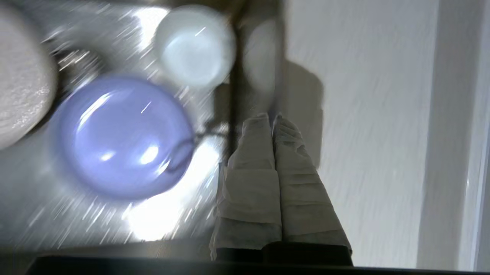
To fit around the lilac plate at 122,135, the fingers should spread 7.9 in.
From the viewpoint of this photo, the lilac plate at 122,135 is 15.2 in away.
